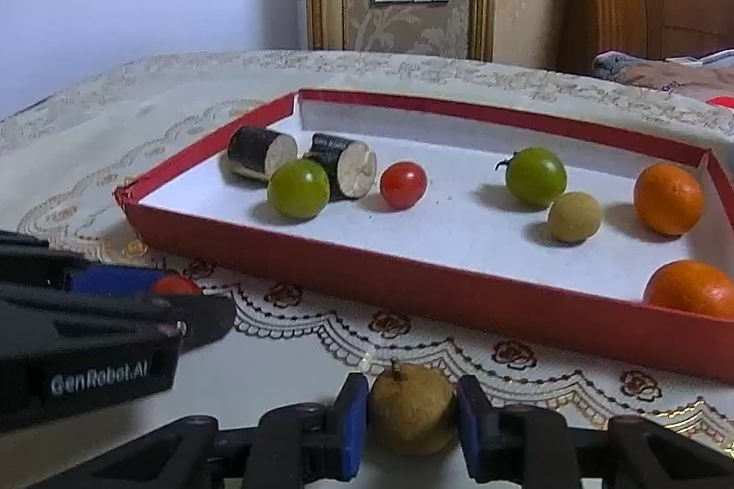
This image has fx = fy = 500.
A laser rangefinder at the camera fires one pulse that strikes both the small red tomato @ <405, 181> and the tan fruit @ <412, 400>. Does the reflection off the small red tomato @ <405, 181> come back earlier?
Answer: No.
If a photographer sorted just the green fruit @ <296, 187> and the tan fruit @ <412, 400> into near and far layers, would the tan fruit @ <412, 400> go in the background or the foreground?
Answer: The foreground.
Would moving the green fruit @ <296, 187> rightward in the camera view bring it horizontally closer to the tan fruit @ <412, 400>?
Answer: Yes.
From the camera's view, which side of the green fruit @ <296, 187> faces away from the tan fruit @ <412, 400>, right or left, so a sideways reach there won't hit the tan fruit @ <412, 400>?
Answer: Left.
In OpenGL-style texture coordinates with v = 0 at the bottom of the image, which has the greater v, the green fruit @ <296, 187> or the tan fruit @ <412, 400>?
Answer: The green fruit.
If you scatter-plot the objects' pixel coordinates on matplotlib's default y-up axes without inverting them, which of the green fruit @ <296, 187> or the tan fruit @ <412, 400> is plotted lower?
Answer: The green fruit.
